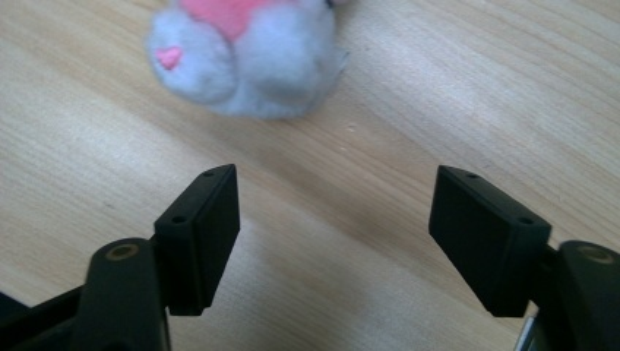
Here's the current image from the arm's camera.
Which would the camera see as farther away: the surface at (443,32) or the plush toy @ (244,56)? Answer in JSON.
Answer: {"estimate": "surface at (443,32)"}
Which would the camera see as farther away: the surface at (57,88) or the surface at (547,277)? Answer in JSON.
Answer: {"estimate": "surface at (57,88)"}
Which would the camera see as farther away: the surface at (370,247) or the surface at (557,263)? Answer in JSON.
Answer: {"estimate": "surface at (370,247)"}
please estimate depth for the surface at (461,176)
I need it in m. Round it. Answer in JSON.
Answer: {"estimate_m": 0.09}
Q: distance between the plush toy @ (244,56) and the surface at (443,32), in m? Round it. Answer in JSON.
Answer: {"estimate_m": 0.09}
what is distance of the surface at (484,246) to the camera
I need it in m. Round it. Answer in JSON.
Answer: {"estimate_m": 0.07}
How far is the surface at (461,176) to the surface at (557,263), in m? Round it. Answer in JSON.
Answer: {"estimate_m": 0.03}
